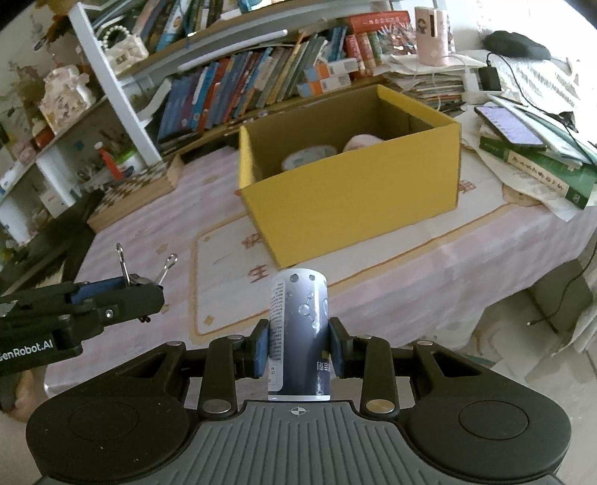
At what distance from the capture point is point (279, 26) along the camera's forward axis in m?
0.622

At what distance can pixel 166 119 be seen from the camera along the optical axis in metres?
0.677

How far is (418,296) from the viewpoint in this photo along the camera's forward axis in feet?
0.925

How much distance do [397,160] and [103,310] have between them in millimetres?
268

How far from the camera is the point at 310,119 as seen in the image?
1.324ft

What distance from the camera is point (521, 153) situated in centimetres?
29.7

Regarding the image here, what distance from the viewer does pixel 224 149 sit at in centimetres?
68.0

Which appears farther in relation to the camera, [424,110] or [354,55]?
[354,55]

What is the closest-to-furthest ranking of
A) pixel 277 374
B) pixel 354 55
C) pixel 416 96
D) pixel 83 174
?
pixel 277 374 < pixel 416 96 < pixel 354 55 < pixel 83 174

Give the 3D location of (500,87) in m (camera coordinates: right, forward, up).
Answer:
(0.483, 0.445, 0.410)

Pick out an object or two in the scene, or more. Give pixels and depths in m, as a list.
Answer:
- cream mat (231, 276): 0.345 m
- phone (511, 127): 0.317 m
- chessboard (131, 190): 0.589 m

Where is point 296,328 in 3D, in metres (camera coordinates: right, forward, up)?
(-0.002, 0.121, -0.032)

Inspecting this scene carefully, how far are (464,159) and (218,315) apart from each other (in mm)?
428

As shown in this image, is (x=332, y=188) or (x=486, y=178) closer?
(x=332, y=188)

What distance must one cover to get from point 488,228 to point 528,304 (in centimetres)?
91.2

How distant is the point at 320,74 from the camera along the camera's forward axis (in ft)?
2.108

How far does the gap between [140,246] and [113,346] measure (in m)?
0.218

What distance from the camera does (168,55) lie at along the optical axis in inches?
20.54
